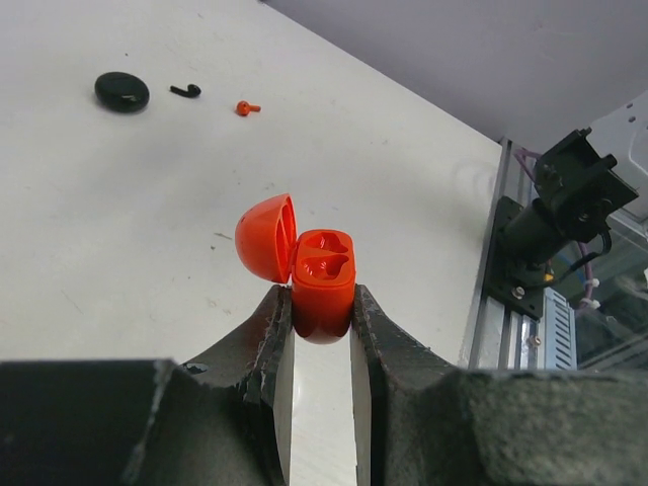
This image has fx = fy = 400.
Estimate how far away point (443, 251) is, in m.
0.44
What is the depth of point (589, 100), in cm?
62.8
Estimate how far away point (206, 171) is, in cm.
38.2
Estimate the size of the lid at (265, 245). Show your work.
True span: about 2.7 cm
Endpoints: (265, 200), (265, 278)
Span in the image = 278 - 200 = 78 px
